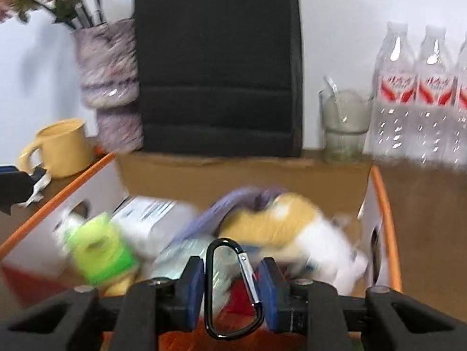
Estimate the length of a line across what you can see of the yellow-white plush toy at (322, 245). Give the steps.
True size ≈ 12.3 cm
Edge pixels: (249, 210), (366, 267)
Size in the image = √((366 - 249)² + (267 - 210)²) = 130 px
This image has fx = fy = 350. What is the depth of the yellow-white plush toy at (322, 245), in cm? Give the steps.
Depth = focal length · true size / size in the image = 350 · 12.3 / 130 = 33.1 cm
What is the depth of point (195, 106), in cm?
53.2
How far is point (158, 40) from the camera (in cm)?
50.6
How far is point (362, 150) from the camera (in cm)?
54.5
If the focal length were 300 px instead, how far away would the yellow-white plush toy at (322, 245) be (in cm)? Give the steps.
Depth = focal length · true size / size in the image = 300 · 12.3 / 130 = 28.4 cm
